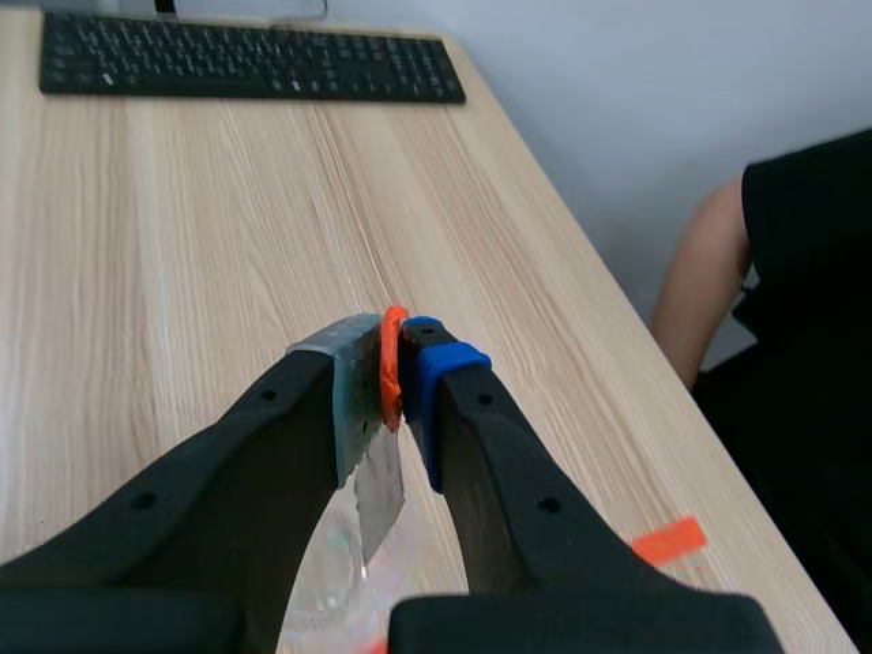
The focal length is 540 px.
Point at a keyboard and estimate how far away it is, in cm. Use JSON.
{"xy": [101, 55], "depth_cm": 49.4}
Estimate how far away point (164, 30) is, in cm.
53.5
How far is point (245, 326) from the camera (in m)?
0.386
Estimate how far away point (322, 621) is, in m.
0.292
